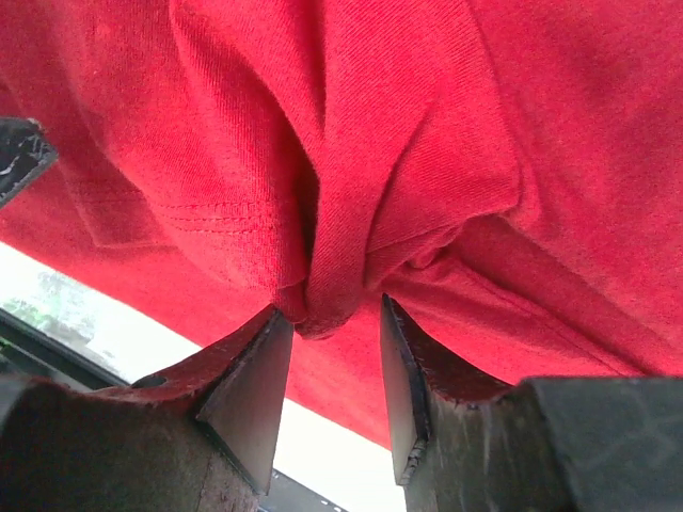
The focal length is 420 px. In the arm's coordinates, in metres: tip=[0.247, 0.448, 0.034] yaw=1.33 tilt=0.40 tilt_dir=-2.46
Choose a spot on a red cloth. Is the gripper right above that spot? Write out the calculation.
Red cloth: pixel (471, 160)
Going straight down, the gripper lands at: (335, 305)
Offset right in the picture ≈ 0.037 m
Offset up in the picture ≈ 0.060 m
Picture right, in the arm's axes = (cos(yaw), sin(yaw)) = (cos(1.33), sin(1.33)) = (0.238, 0.971)
Picture up, in the arm's axes = (-sin(yaw), cos(yaw)) = (-0.971, 0.238)
Move = offset right × picture right + offset up × picture up = 0.037 × (0.238, 0.971) + 0.060 × (-0.971, 0.238) = (-0.049, 0.050) m
New position = tip + move = (0.247, 0.448) + (-0.049, 0.050) = (0.198, 0.498) m
Length of the move = √((-0.049)² + 0.050²) = 0.070 m
Lined up (within 0.02 m)? 0.070 ≥ 0.02, so no
